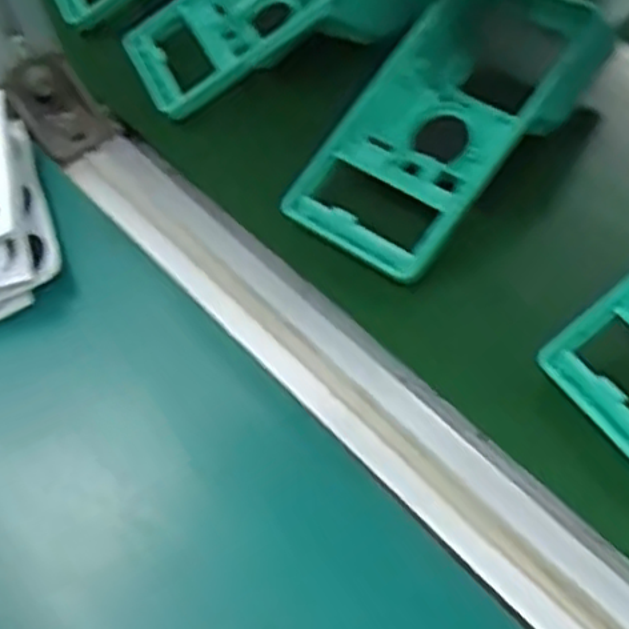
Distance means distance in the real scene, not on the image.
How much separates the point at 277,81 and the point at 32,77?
0.132 metres

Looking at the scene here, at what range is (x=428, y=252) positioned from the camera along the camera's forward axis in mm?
392

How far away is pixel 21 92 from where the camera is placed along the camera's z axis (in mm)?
457

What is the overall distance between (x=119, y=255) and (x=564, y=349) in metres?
0.204

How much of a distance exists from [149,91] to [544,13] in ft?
0.754

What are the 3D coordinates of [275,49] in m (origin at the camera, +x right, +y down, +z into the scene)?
(-0.021, -0.145, 0.480)

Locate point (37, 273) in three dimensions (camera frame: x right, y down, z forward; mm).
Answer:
(-125, -18, 400)

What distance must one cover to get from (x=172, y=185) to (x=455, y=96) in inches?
6.06

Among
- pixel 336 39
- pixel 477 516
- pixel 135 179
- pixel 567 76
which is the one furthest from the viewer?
pixel 336 39

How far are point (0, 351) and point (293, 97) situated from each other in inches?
8.97

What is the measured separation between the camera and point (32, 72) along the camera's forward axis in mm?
450

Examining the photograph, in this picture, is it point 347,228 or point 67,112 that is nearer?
point 347,228

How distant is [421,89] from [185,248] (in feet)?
0.471

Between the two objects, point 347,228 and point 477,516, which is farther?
point 347,228

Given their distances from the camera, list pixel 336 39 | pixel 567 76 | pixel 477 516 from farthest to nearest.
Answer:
1. pixel 336 39
2. pixel 567 76
3. pixel 477 516

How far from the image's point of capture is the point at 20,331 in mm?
400

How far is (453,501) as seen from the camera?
0.331 m

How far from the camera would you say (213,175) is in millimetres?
536

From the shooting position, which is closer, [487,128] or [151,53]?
[487,128]

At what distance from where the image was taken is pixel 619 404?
1.101 feet

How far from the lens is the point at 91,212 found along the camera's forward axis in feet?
1.313

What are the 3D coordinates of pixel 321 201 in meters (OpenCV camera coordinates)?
(0.004, -0.055, 0.426)

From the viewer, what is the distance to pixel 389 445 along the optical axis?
0.348 meters
